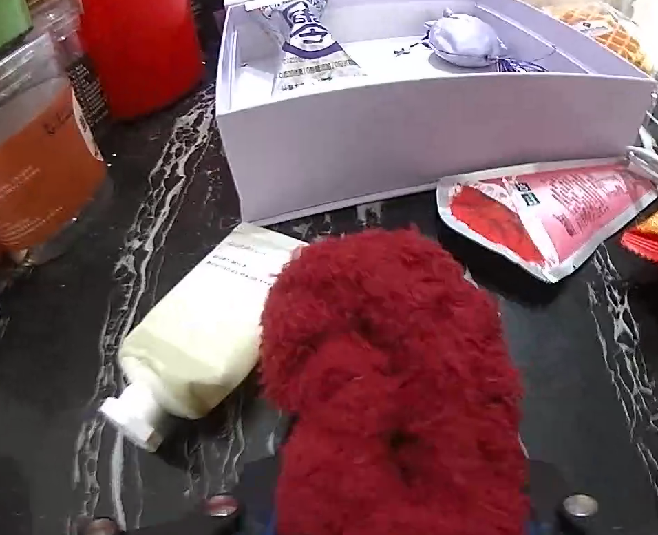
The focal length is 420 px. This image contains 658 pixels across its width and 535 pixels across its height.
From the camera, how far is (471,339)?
0.284 feet

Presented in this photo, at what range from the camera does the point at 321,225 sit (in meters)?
0.186

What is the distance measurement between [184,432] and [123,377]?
3.8cm

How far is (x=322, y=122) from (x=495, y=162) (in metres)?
0.087

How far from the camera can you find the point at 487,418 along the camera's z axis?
0.075 meters

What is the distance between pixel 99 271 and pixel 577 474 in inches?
8.58

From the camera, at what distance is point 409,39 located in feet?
1.083

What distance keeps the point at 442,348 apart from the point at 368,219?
10.8cm

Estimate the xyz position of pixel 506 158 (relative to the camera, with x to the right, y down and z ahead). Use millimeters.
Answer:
(84, -55, 187)

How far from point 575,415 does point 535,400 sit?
0.050ft

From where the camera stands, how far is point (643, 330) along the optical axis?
13.1 centimetres

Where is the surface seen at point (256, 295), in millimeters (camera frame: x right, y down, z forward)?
(-26, 9, 147)

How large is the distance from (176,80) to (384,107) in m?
0.209

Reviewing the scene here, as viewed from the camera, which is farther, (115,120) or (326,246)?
(115,120)

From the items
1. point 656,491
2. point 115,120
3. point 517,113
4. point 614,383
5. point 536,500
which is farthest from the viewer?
point 115,120

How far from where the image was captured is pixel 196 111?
28.6cm

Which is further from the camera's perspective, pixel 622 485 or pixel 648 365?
pixel 648 365

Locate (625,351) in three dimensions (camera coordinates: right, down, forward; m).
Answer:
(0.109, 0.029, 0.127)

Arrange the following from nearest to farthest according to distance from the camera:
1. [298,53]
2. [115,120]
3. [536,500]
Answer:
[536,500], [298,53], [115,120]

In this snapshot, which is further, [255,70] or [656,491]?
[255,70]

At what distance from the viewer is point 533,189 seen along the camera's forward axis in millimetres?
174

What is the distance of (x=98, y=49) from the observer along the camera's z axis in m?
0.239

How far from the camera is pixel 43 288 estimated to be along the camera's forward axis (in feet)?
0.617
